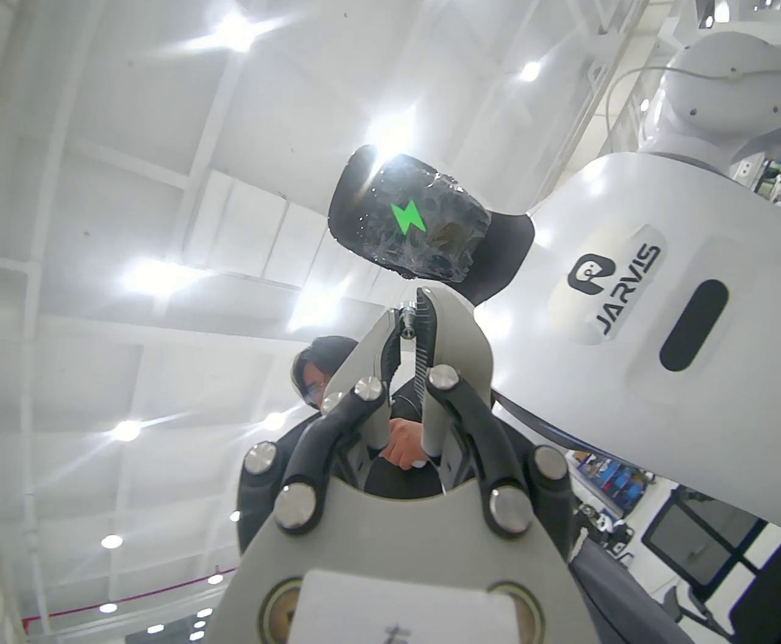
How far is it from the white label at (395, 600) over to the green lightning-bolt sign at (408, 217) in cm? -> 36.5 cm
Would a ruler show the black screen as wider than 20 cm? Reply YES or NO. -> NO
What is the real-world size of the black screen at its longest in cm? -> 22.3 cm
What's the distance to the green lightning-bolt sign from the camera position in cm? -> 37.1 cm
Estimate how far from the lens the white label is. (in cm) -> 4.5 cm
